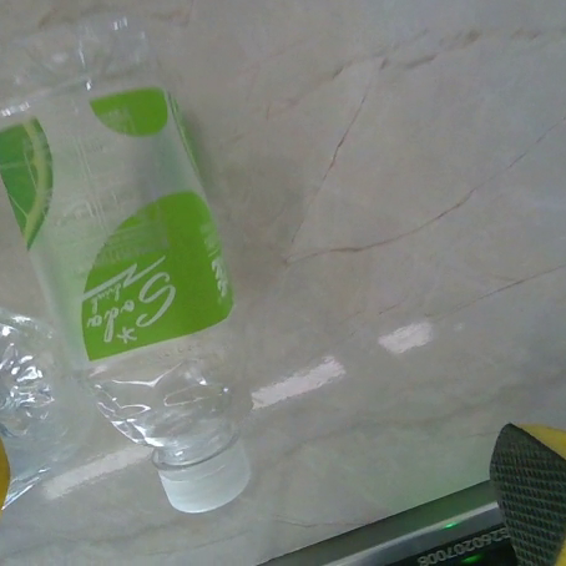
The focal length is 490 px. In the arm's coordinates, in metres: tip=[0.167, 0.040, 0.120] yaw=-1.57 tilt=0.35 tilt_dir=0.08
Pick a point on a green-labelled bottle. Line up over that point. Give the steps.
Green-labelled bottle: pixel (129, 254)
Going straight down, the gripper lands at: (254, 324)
Error right in the picture ≈ -0.034 m
Error up in the picture ≈ 0.034 m
Picture right, in the arm's axes = (cos(yaw), sin(yaw)) = (cos(-1.57), sin(-1.57)) = (0.001, -1.000)
Picture up, in the arm's axes = (-sin(yaw), cos(yaw)) = (1.000, 0.001)
Move = error right × picture right + error up × picture up = -0.034 × (0.001, -1.000) + 0.034 × (1.000, 0.001) = (0.034, 0.034) m
Target = tip + move = (0.167, 0.040) + (0.034, 0.034) = (0.201, 0.074) m
Length of the move = √(0.034² + 0.034²) = 0.048 m
Lined up to begin with (within 0.02 m)? 0.048 ≥ 0.02, so no
